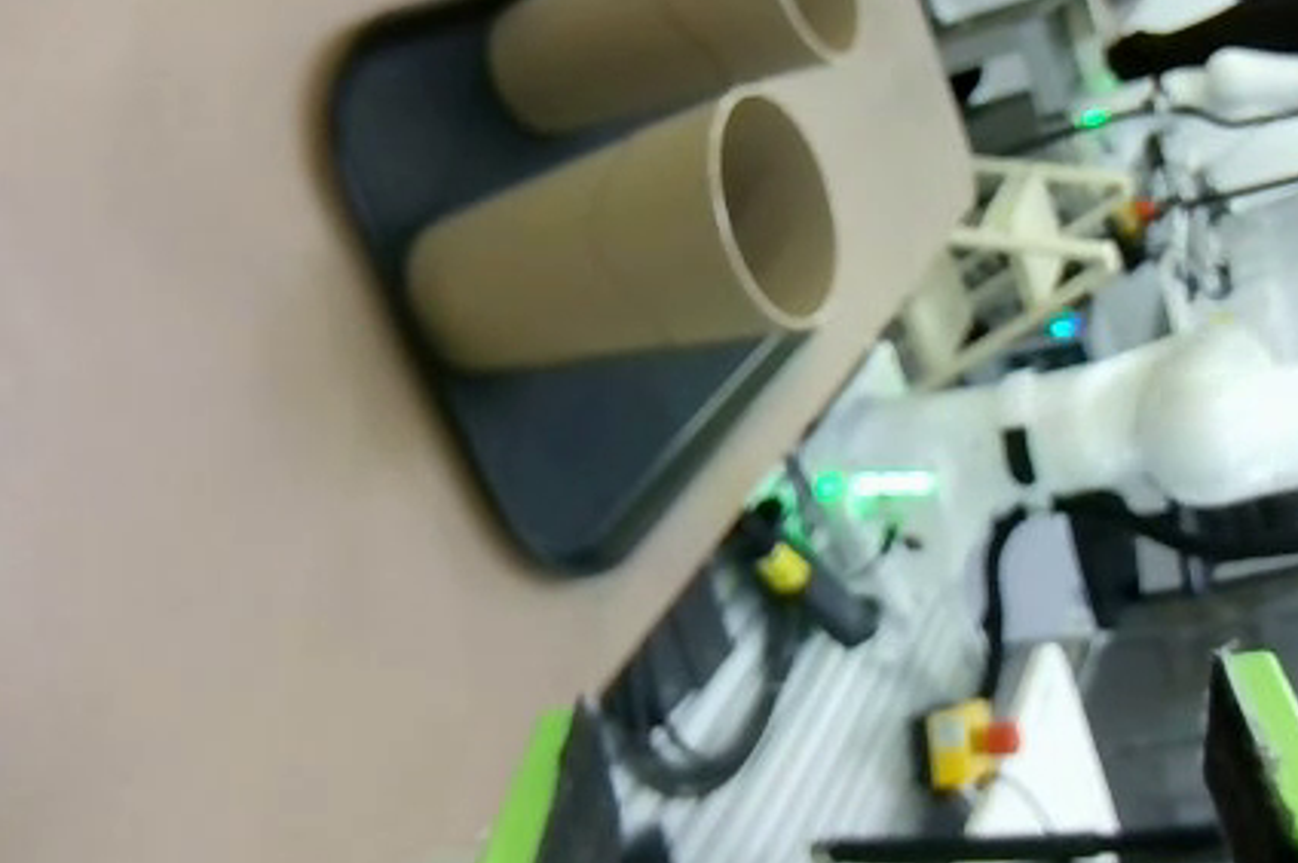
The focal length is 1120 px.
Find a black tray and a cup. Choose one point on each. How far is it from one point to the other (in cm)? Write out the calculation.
Black tray: pixel (583, 451), depth ≈ 50.8 cm
Cup: pixel (678, 237), depth ≈ 35.5 cm
Gap across the image ≈ 11.1 cm
Depth gap = 50.8 - 35.5 = 15.3 cm
Total distance = √(gap across the image² + depth gap²) = √(11.1² + 15.3²) = 18.9 cm
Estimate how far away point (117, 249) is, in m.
0.32
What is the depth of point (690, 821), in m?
0.74
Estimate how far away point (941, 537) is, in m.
1.03
